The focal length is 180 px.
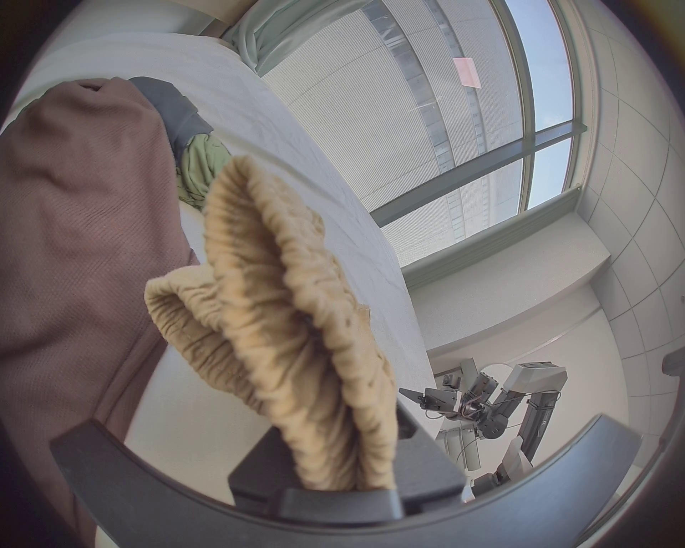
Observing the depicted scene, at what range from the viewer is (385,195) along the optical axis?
57.25 inches

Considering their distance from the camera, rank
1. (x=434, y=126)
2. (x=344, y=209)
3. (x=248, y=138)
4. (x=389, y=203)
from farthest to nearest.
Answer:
(x=389, y=203), (x=434, y=126), (x=344, y=209), (x=248, y=138)

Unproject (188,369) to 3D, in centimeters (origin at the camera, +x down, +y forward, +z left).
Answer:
(8.1, 11.7, 13.0)

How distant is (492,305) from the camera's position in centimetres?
166.2

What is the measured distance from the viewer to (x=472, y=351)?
2093 mm

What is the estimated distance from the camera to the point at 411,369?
62.5cm

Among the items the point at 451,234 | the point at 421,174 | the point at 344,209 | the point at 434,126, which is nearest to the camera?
the point at 344,209

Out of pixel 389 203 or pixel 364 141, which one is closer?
pixel 364 141

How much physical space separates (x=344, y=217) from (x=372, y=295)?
319 millimetres

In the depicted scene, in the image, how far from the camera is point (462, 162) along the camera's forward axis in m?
1.22

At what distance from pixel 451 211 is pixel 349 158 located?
106.0cm

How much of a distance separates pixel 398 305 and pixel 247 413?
0.82 metres

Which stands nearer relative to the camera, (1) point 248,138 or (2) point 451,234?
(1) point 248,138

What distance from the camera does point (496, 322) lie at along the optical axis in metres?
1.58

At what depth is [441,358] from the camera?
7.466ft

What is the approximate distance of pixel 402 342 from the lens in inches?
26.43

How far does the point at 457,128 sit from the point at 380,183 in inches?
29.14

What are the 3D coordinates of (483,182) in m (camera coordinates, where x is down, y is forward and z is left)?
(-0.812, 1.287, -1.259)

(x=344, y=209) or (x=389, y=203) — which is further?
(x=389, y=203)

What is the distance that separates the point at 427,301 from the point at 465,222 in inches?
39.34

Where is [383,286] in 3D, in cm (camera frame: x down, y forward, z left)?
(5.2, 76.1, -17.4)

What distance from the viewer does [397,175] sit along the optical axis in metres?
1.31

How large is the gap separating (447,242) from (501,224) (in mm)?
628
